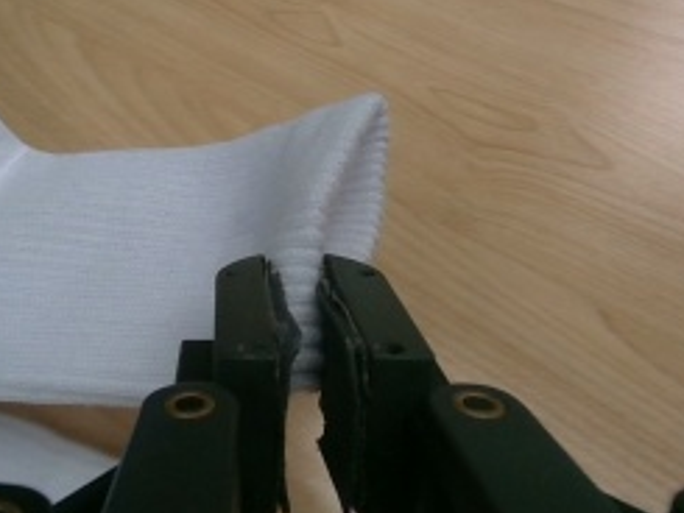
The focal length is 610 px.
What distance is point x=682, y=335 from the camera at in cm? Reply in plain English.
The photo places point x=682, y=335 at a depth of 17.7 cm.

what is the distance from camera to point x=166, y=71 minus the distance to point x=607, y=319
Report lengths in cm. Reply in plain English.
The front-to-back separation from point x=607, y=319 back to point x=166, y=71 is 3.6 cm.

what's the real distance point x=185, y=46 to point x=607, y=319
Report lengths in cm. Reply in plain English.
The actual distance between point x=185, y=46 and point x=607, y=319 is close to 16.6 cm.

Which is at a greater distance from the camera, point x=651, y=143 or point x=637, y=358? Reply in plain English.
Comparing point x=651, y=143 with point x=637, y=358, the object at greater depth is point x=651, y=143.

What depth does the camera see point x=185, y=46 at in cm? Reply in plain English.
The depth of point x=185, y=46 is 22.0 cm.

